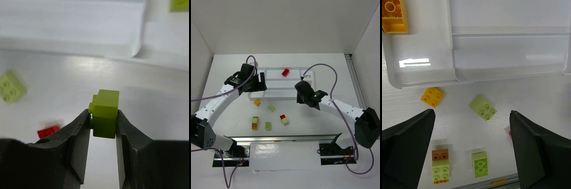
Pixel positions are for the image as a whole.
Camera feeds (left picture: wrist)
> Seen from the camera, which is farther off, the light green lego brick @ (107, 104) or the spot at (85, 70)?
The spot at (85, 70) is the more distant one.
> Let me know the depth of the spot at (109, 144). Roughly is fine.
About 256 mm from the camera.
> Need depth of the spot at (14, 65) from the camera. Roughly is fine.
Its depth is about 270 mm.
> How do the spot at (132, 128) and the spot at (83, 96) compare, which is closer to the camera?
The spot at (132, 128) is the nearer one.
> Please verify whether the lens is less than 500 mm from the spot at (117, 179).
yes
